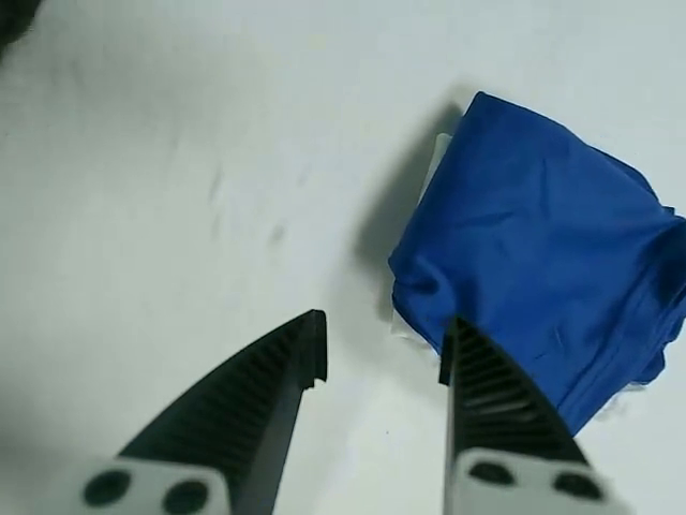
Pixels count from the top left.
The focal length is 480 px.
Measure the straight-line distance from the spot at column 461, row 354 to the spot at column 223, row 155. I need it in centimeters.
It's about 18.7 cm.
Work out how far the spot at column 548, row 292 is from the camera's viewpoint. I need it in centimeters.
Looks like 24.7 cm.
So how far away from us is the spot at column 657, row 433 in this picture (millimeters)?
313 mm or so.
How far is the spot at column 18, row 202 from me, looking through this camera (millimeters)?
238 mm.
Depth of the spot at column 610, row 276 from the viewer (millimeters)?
Maybe 258 mm.
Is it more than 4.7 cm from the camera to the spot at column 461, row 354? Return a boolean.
true
